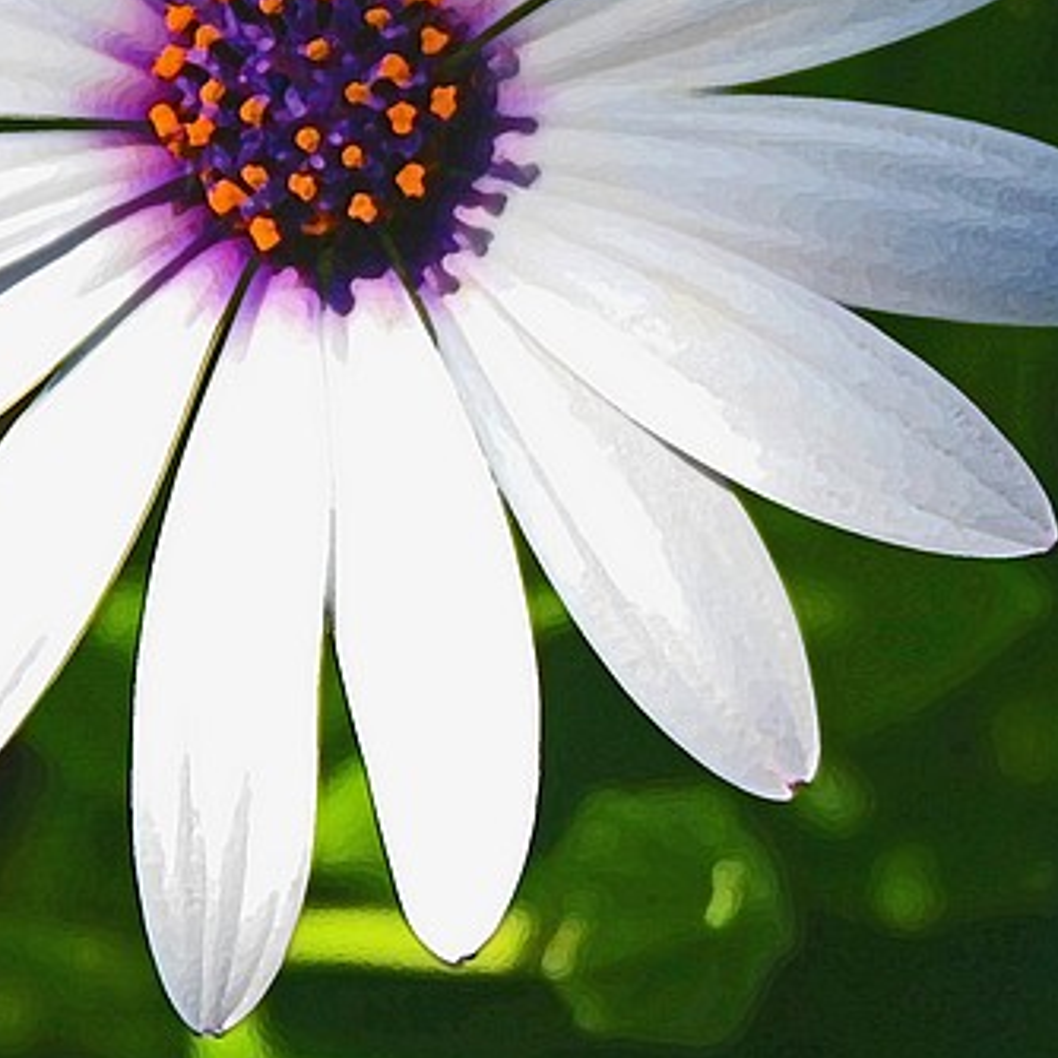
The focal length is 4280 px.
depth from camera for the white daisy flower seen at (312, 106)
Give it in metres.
Depth: 0.164 m.
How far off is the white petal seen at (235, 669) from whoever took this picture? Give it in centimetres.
Close to 15.2 cm.
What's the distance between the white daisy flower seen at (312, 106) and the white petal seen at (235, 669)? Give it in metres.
Just about 0.023 m.
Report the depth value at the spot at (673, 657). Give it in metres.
About 0.148 m from the camera.
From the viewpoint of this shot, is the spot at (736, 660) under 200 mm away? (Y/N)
Y
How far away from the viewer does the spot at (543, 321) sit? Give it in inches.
Maybe 6.1 in.
